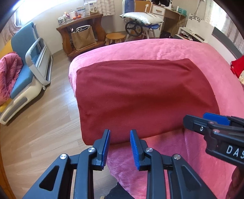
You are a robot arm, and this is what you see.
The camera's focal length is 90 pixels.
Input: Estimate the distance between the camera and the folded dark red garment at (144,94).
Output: 8.2 inches
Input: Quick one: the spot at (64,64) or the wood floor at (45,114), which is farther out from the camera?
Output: the spot at (64,64)
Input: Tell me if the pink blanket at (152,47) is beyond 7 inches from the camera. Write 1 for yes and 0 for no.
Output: 1
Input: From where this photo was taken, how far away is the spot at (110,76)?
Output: 9.3 inches
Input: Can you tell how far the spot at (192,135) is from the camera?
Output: 7.1 inches
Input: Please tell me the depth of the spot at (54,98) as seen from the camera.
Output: 32.6 inches
